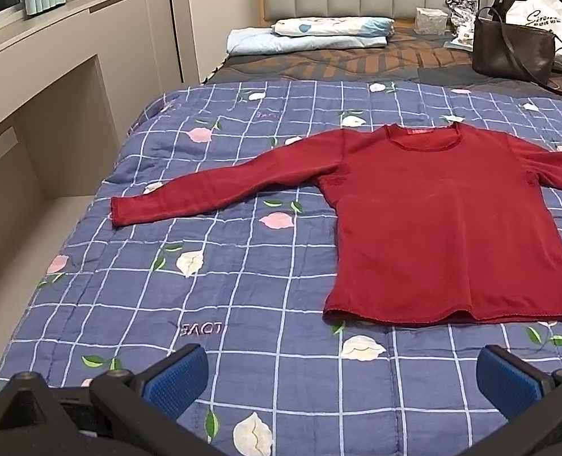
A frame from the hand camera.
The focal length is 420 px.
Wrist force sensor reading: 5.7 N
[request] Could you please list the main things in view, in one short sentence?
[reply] I can see a long-sleeved top, a patterned quilt, folded bedding, a bag and parts of the gripper.
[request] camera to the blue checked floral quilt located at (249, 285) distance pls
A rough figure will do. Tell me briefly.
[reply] Approximately 57 cm.
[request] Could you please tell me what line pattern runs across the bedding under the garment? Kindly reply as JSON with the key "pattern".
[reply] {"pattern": "white grid"}
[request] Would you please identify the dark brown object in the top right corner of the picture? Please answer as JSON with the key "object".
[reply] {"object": "handbag"}
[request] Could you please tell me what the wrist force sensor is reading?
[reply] The wrist force sensor is reading 5.7 N.
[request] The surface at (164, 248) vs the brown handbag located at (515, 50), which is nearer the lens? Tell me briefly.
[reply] It's the surface at (164, 248).
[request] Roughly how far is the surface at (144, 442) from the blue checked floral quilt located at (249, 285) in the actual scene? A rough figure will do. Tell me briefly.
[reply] Just about 50 cm.
